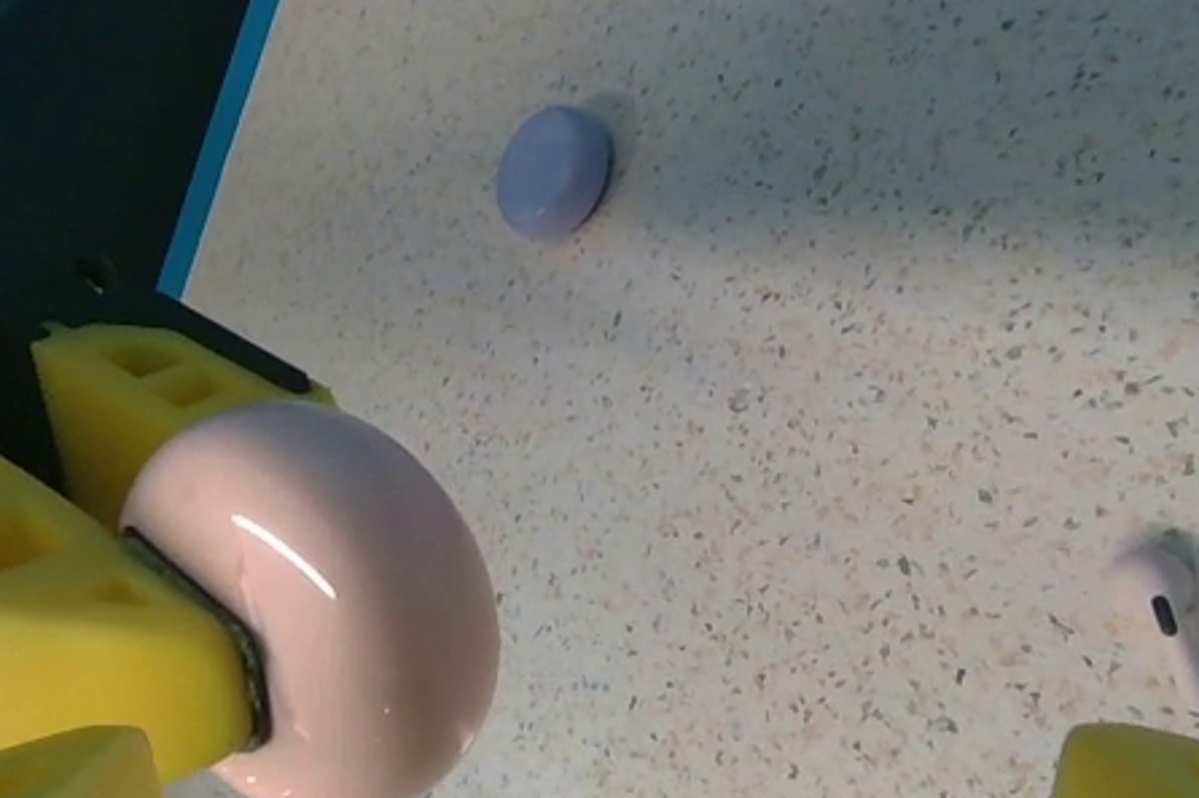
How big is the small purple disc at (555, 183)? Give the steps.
True size: about 4.9 cm
Opposite edges: (555, 106), (555, 240)
Size in pixels = 240 - 106 = 134 px
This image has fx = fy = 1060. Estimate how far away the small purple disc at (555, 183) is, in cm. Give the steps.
Distance = focal length * true size / size in pixels = 1060 * 4.9 / 134 = 38.8 cm
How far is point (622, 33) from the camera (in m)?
0.392
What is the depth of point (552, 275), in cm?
38.9
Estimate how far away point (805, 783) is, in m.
0.266
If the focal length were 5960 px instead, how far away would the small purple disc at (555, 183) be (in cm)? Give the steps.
Distance = focal length * true size / size in pixels = 5960 * 4.9 / 134 = 217.9 cm
